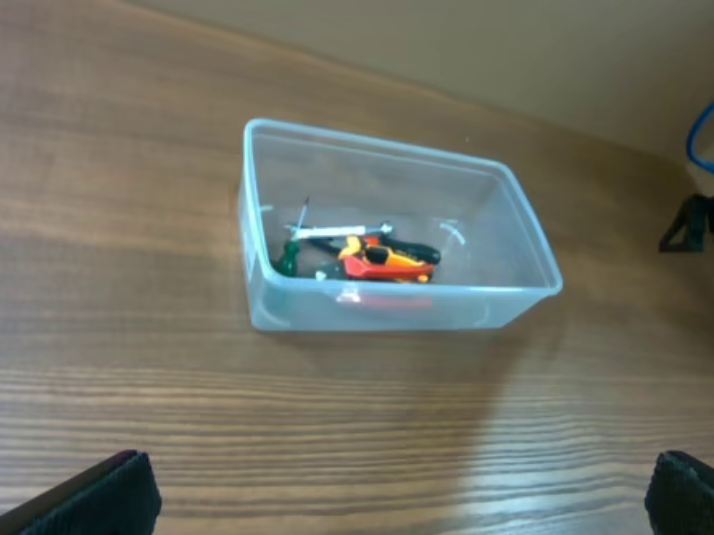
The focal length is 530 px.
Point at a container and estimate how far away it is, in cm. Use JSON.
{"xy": [447, 195], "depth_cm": 62.6}
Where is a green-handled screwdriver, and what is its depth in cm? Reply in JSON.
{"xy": [289, 255], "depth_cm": 51.6}
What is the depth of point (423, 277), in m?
0.573
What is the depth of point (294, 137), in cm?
49.8
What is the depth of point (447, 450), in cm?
48.5
